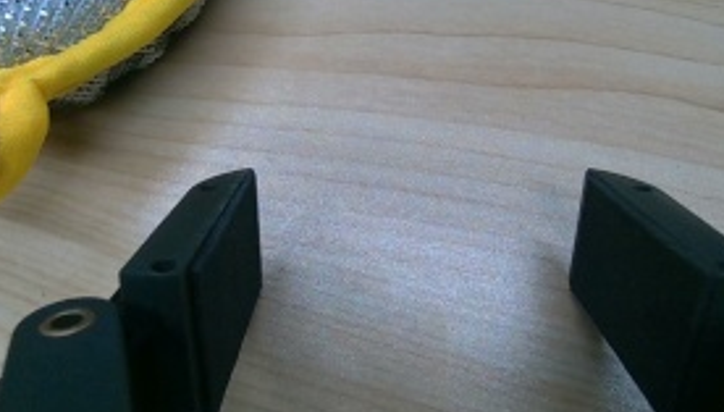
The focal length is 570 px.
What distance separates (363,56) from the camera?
13.7cm

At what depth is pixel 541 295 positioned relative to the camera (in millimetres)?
111

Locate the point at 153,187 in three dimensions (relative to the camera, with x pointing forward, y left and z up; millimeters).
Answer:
(121, 44, 4)

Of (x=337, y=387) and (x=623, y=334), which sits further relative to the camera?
(x=337, y=387)

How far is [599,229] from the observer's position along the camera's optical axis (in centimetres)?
8.6

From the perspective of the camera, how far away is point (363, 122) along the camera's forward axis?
12.8 cm

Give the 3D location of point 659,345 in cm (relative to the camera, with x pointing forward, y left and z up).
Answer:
(7.3, -3.8, -1.8)

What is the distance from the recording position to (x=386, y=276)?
0.11 meters

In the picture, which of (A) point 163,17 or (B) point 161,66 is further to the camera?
(B) point 161,66

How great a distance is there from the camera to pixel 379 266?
0.373ft

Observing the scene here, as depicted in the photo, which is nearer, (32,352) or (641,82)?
(32,352)

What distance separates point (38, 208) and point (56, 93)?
0.03 meters

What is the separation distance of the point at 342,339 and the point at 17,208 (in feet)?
0.24

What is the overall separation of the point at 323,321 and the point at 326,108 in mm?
49

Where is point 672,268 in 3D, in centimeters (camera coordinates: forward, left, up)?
(7.0, -3.8, -0.8)

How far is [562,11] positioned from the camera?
0.468 ft

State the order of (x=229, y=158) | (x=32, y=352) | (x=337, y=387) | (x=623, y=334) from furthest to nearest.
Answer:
1. (x=229, y=158)
2. (x=337, y=387)
3. (x=623, y=334)
4. (x=32, y=352)

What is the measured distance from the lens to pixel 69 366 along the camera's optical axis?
0.06 meters

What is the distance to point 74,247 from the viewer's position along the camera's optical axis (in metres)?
0.12

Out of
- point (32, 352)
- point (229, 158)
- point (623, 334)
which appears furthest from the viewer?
point (229, 158)

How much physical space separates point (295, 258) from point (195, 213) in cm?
3.7

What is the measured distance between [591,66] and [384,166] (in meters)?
0.06
